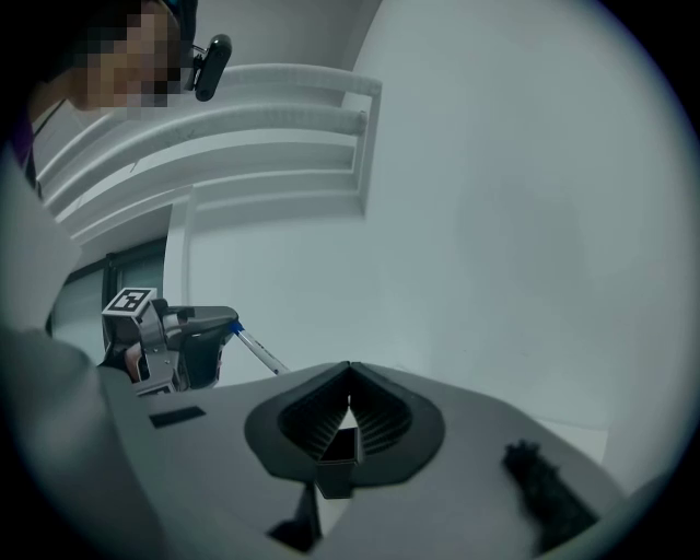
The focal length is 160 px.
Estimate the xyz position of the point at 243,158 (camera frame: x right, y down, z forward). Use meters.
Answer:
(-0.615, -0.698, 0.719)

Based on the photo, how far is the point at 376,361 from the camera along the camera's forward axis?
2.455 ft

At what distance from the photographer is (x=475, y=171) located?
0.296 m

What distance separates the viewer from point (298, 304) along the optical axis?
70.6 cm

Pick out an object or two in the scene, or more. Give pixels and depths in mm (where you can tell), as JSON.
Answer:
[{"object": "pen", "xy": [259, 350], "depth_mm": 189}, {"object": "holder", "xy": [340, 448]}, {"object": "white railing", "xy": [253, 131]}]

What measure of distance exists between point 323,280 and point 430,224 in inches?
20.02

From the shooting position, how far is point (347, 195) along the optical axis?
36.33 inches

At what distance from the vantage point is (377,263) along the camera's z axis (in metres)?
0.834

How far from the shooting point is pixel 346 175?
0.961m

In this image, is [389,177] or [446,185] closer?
[446,185]

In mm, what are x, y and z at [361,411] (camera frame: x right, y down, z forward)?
(7, 84, 88)

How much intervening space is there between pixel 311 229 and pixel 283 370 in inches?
29.15

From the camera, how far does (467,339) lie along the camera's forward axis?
1.275ft

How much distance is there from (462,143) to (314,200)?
2.420 ft

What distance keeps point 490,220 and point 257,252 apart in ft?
2.794

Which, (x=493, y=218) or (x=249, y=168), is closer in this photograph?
(x=493, y=218)

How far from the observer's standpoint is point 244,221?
712 millimetres

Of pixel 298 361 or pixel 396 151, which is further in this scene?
pixel 298 361
